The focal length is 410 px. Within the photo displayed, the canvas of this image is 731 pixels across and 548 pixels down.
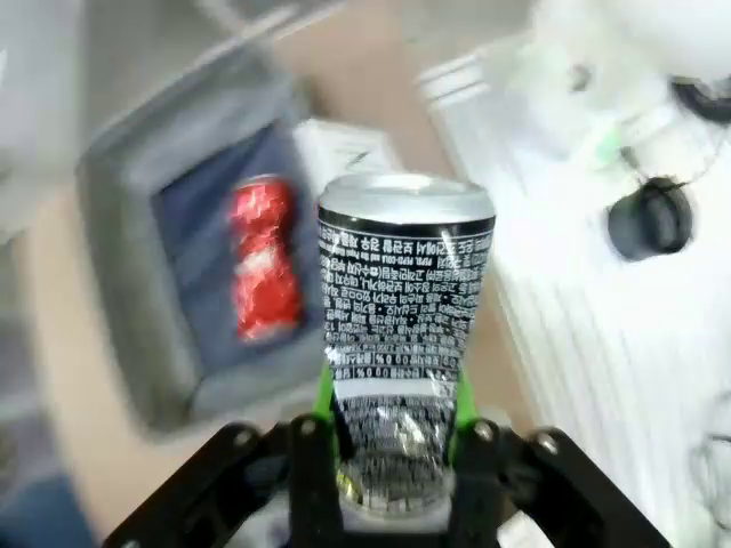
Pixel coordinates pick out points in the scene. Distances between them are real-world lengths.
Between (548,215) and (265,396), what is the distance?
37.8 cm

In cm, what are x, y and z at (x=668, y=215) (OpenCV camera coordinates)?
(32.2, -6.9, 35.3)

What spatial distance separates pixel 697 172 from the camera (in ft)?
1.401

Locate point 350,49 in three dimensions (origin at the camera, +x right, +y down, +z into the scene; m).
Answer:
(-0.017, -0.243, 0.391)

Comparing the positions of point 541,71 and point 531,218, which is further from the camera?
point 531,218

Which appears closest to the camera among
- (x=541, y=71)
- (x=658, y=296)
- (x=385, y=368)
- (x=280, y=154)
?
(x=385, y=368)

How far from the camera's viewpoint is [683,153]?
0.433m

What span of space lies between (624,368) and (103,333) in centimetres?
57.3

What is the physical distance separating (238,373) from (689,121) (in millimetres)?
661

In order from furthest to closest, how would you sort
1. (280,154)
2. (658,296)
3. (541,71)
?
(658,296) → (280,154) → (541,71)

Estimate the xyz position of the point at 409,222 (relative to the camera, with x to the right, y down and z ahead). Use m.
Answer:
(0.011, -0.015, 0.103)

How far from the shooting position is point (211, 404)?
0.366 metres

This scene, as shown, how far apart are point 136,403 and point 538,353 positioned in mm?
435

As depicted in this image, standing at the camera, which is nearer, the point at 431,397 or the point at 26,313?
the point at 431,397

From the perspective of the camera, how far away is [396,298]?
11.0cm

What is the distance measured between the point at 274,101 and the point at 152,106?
118 millimetres

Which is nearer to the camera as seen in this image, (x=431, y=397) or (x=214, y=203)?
(x=431, y=397)

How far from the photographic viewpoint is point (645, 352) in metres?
0.435

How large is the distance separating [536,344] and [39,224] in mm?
707

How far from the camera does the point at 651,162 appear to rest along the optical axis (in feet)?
1.359

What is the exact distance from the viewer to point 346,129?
348mm

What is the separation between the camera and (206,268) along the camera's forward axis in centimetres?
39.7

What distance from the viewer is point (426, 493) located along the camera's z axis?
4.73 inches
